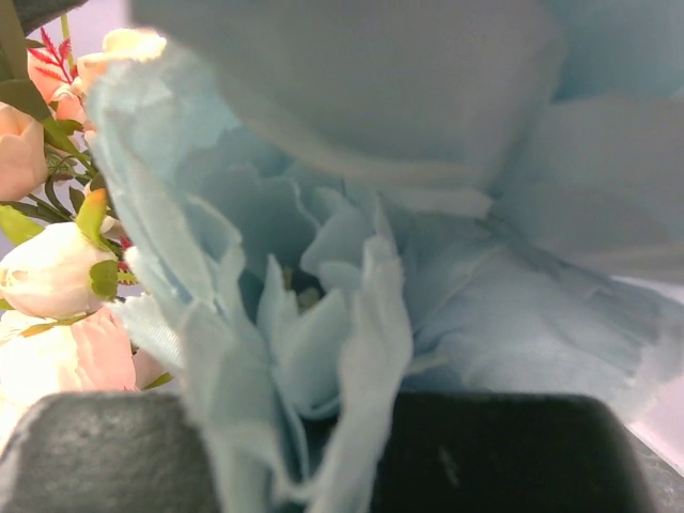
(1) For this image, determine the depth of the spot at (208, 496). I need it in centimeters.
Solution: 2.9 centimeters
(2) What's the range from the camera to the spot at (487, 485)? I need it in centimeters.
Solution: 3.0 centimeters
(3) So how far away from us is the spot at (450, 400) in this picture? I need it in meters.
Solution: 0.034 meters
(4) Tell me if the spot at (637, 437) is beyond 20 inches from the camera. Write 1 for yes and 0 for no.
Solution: 1
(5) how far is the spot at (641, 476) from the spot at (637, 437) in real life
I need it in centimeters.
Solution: 81.5 centimeters
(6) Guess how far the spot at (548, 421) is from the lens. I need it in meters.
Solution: 0.032 meters
